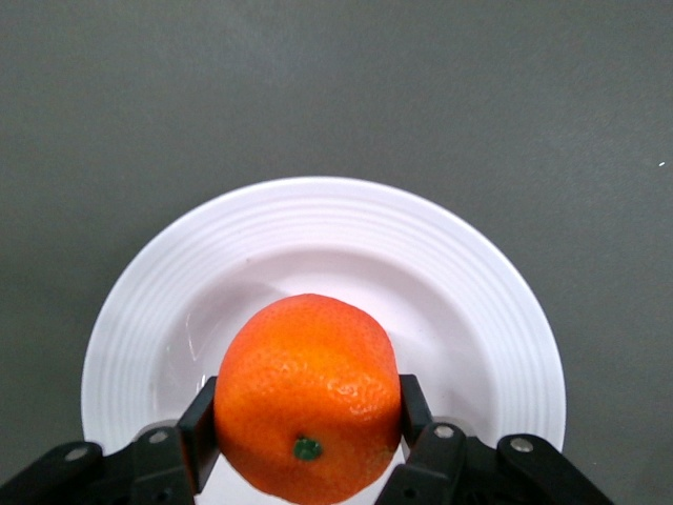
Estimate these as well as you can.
How distant is the orange at pixel 307,396 from the spot at 591,230?
=> Straight line: 17.0 cm.
How far is the plate at pixel 315,222 from me, looking through this camera?
=> Somewhere near 18.0 cm.
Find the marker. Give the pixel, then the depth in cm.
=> I can't spot any marker.
